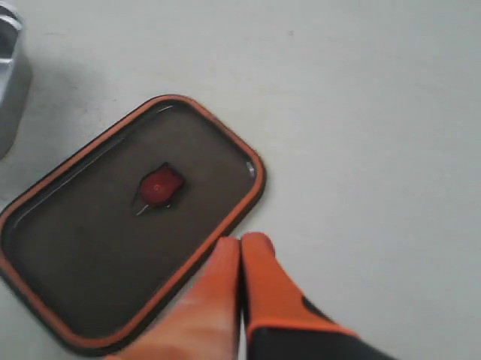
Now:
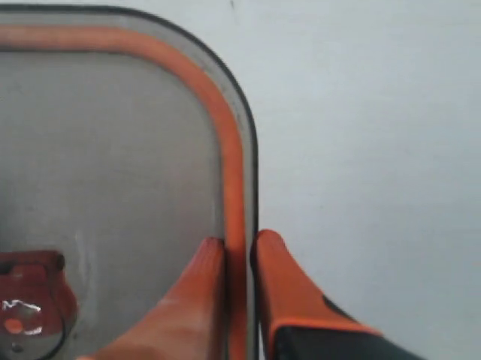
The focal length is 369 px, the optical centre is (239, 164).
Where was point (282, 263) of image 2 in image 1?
on the gripper
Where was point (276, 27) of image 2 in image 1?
[314, 59]
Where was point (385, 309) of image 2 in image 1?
[347, 243]
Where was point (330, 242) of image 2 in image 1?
[318, 190]
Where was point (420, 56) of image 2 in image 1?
[403, 103]
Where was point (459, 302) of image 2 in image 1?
[400, 255]
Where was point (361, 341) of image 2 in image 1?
on the gripper
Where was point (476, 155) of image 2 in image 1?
[429, 171]
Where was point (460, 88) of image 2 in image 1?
[426, 129]
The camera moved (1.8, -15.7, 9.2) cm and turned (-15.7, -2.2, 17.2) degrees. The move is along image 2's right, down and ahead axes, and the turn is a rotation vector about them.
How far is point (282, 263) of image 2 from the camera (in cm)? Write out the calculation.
Same point in image 1: it moves with the camera, so can't triangulate
Estimated depth ~ 9.5 cm
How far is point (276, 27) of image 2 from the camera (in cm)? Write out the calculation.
Same point in image 1: (314, 59)
Lens distortion: small
Without the rotation = (314, 59) rotated by (15.7, 2.2, -17.2) degrees = (284, -86)
Parallax in y = -86 - 27 = -113 px
Pixels from centre = -86 - 164 = -250 px
Depth = (focal length * move down - pixels from centre * move ahead) / parallax = (369 * (-15.7) - (-250) * 9.2) / (-113) = (-5793.3 - (-2300)) / (-113) = -3493.3 / (-113) = 30.9 cm
